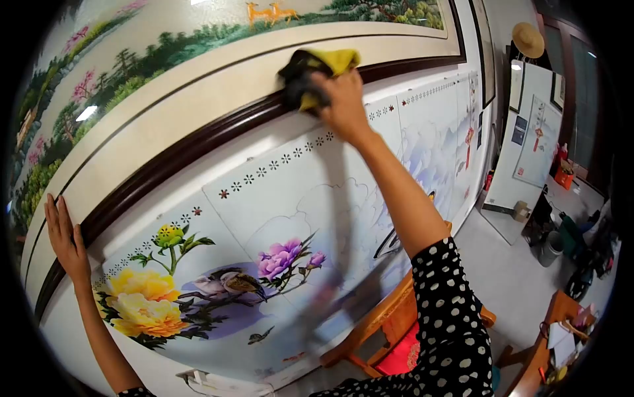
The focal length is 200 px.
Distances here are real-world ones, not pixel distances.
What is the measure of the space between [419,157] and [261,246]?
0.571 m

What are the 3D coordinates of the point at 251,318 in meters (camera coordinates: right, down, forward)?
(-0.187, 0.370, 0.468)

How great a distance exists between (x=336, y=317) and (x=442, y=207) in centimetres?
80.0

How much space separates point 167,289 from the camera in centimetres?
30.5

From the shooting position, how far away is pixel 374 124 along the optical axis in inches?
18.13

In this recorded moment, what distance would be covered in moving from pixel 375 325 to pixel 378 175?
16.72 inches

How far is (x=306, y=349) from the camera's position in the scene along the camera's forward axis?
735 millimetres

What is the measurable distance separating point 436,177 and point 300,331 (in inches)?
33.55

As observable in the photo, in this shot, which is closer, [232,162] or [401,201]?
[401,201]

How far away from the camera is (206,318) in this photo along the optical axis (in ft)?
1.260

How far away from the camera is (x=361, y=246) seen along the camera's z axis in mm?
621

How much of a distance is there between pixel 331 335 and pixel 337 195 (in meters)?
0.746

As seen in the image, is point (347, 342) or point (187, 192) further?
point (347, 342)

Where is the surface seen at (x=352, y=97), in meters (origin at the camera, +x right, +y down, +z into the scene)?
(0.058, -0.149, 0.310)

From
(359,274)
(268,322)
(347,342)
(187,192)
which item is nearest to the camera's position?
(187,192)

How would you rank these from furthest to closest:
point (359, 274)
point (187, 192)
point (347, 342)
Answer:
1. point (359, 274)
2. point (347, 342)
3. point (187, 192)

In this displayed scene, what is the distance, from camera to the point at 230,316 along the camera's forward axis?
0.423m

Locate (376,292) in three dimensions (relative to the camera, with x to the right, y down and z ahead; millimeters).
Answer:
(278, 495, 839)

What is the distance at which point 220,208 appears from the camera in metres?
0.332

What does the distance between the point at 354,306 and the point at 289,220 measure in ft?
2.034

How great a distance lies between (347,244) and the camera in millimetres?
573

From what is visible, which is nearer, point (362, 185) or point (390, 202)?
point (390, 202)

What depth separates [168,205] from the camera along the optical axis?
0.923 feet
